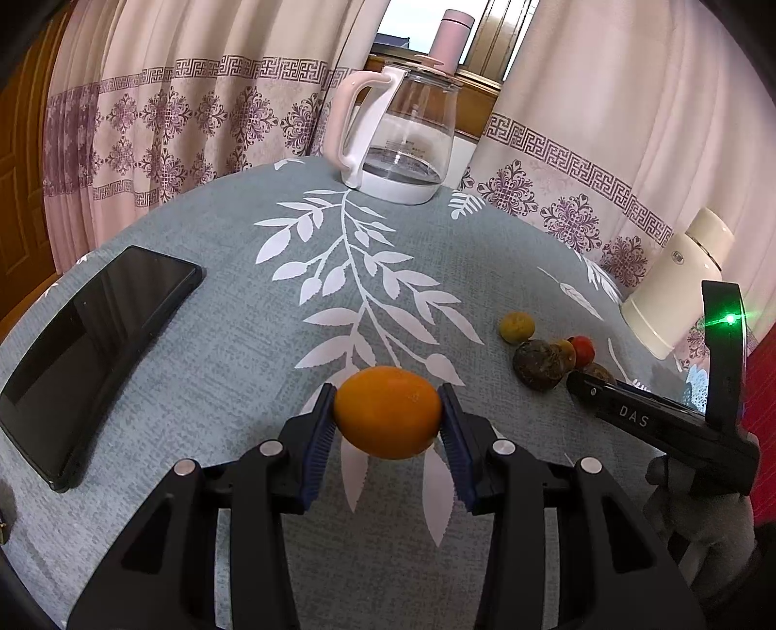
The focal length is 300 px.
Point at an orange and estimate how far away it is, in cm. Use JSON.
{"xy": [386, 410], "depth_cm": 9.6}
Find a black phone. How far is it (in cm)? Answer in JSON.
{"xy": [141, 285], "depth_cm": 14.0}
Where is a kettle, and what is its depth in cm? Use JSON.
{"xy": [394, 151], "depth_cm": 34.7}
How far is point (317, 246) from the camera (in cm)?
23.7
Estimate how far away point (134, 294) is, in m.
0.133
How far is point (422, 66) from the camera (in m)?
0.272
